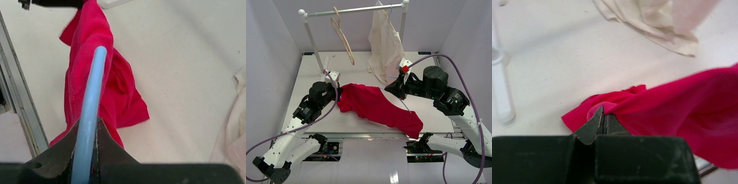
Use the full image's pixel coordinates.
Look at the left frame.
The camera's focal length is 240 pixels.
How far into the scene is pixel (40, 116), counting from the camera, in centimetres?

I'd estimate 54.6 centimetres.

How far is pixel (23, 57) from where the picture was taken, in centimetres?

60.8 centimetres.

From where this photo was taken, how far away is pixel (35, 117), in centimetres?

54.9 centimetres or so.

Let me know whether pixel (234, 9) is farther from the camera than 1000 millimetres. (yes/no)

no

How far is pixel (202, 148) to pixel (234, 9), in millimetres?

Just about 423 millimetres.

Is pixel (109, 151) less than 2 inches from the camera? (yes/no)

no

